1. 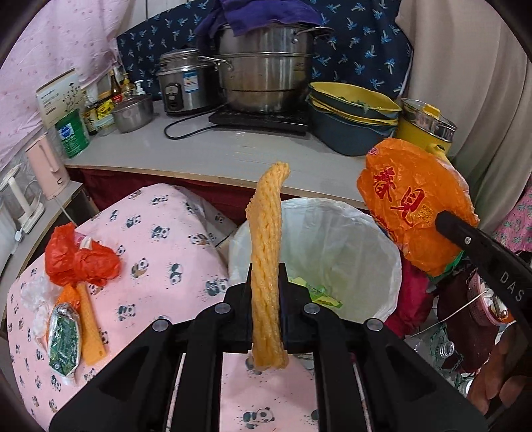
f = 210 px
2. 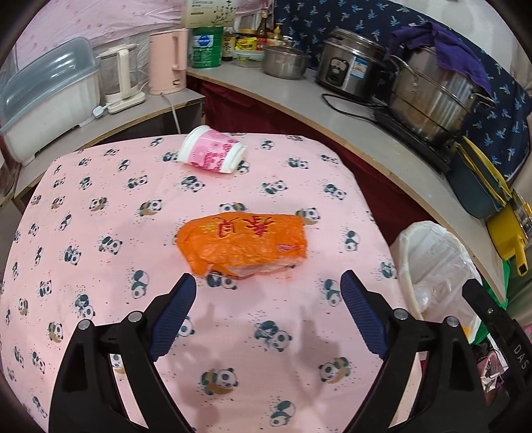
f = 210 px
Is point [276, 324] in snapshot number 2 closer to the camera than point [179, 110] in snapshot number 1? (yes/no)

yes

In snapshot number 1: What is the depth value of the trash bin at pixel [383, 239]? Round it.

11 inches

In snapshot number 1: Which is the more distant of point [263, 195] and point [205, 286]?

point [205, 286]

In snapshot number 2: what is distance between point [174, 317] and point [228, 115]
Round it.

30 inches

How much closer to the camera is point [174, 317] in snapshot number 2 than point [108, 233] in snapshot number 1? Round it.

9 inches

